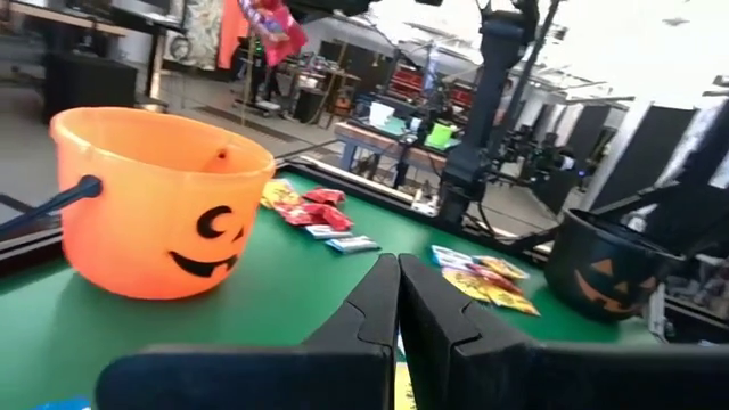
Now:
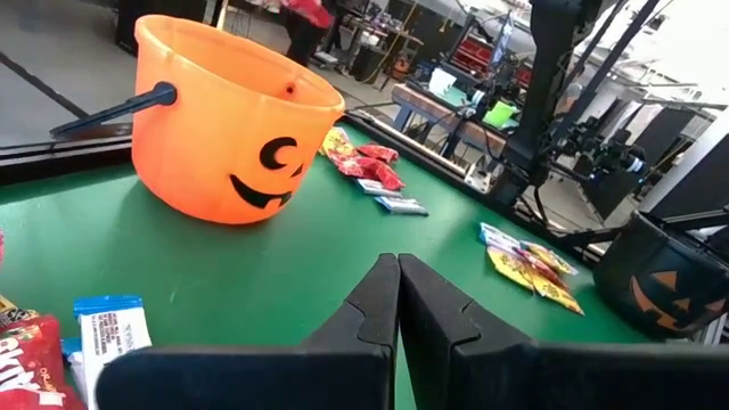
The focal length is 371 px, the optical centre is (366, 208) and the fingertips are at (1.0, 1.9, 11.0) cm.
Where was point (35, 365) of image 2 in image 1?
out of view
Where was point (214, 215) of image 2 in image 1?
[161, 293]
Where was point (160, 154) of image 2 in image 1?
[93, 244]
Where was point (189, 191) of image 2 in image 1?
[130, 275]
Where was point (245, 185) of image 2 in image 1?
[186, 258]
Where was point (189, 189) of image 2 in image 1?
[130, 273]
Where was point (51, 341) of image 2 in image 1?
out of view
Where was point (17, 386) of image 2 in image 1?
out of view
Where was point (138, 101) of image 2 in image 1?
[63, 198]
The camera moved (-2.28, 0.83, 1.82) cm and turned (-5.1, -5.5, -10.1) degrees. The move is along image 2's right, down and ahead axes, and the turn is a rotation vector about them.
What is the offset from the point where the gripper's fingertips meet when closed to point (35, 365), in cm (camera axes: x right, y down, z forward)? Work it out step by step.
In image 1: out of view, so can't triangulate
Depth ≈ 17.2 cm
Right of the camera ≈ -15.6 cm
Down from the camera ≈ 7.4 cm
From the fingertips = (right, down, depth) − fingertips = (-15.6, 7.4, 17.2) − (1.0, 1.9, 11.0) = (-16.6, 5.5, 6.2) cm
If I closed now, would that point be between the fingertips? no
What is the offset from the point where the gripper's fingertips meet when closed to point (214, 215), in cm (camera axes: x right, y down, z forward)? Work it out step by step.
In image 1: (161, 293)
Lens distortion: small, but the shift is too small to rely on once the turn is undone
Depth ≈ 31.1 cm
Right of the camera = (x − centre x) × depth ÷ focal length = (214 − 366) × 31.1 ÷ 371 = -12.7 cm
Down from the camera = (y − centre y) × depth ÷ focal length = (215 − 208) × 31.1 ÷ 371 = 0.6 cm
From the fingertips = (right, down, depth) − fingertips = (-12.7, 0.6, 31.1) − (1.0, 1.9, 11.0) = (-13.7, -1.3, 20.1) cm
If I closed now, would that point be between the fingertips? no
